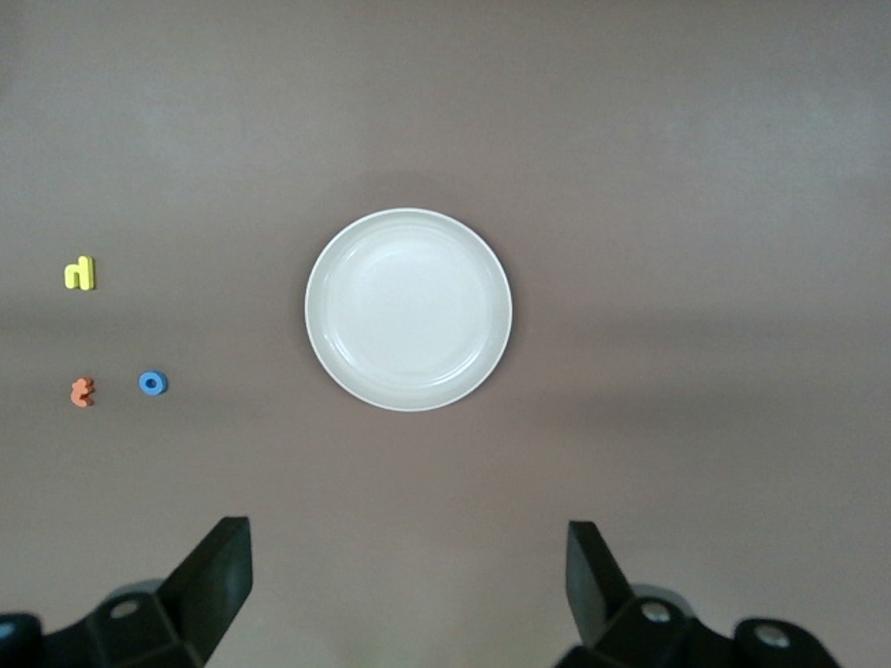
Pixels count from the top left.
Is the plate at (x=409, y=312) beyond where the jaws end up after a 22 centimeters advance along their pointing direction?
Answer: Yes.
By how much, and which way, is the plate off to the side of the gripper (cm)?
Answer: left by 2.5
How far above or below the gripper's pointing line does the plate sit in the in-hand camera (cm)?
Answer: up by 4.0
